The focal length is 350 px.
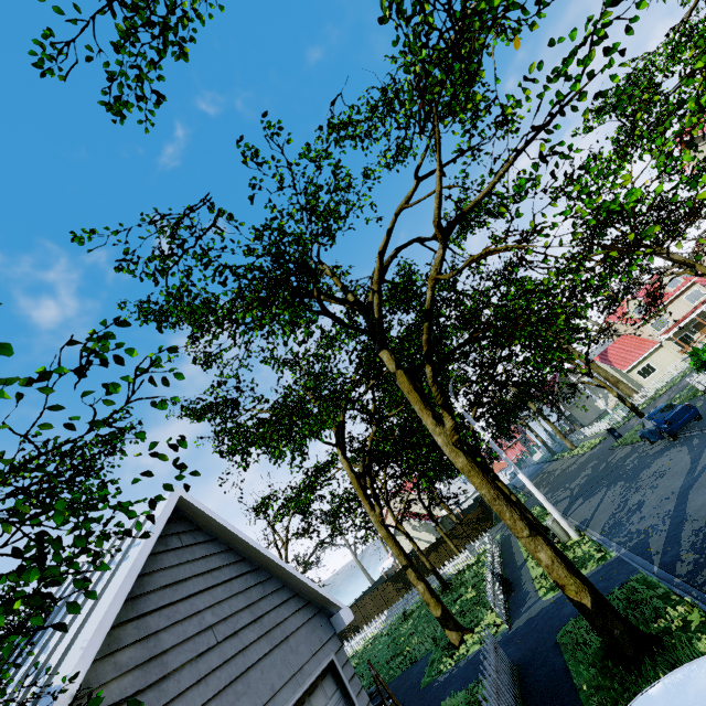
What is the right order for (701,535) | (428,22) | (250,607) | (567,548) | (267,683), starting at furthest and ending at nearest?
1. (567,548)
2. (701,535)
3. (250,607)
4. (267,683)
5. (428,22)

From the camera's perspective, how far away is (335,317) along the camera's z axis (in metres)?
10.0

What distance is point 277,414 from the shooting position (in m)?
14.8

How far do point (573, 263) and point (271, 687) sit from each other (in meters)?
10.3

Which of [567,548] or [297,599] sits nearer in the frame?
[297,599]

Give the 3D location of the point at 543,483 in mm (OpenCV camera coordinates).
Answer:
(20299, 13945, 37656)

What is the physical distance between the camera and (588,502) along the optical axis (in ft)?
61.0

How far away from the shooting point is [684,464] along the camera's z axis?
44.6 feet

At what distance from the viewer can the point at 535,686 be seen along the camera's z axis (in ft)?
25.6

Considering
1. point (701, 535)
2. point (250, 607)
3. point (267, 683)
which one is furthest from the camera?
point (701, 535)

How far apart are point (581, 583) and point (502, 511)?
5.84 feet

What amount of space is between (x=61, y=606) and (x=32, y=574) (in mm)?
5761

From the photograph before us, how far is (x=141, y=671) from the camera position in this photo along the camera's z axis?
4.18m

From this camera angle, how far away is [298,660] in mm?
6105

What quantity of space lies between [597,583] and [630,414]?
33.9m

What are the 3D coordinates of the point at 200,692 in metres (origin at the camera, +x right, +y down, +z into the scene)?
(-1.96, 4.35, 4.52)

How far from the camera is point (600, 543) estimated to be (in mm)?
12602

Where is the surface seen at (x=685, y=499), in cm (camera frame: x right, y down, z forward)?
(1036, 455, 1099)

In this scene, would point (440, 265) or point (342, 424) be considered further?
point (342, 424)

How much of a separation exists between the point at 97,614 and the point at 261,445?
936 centimetres

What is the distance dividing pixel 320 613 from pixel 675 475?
14.1 meters

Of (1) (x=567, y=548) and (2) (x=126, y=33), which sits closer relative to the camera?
(2) (x=126, y=33)

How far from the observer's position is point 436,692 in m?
10.7
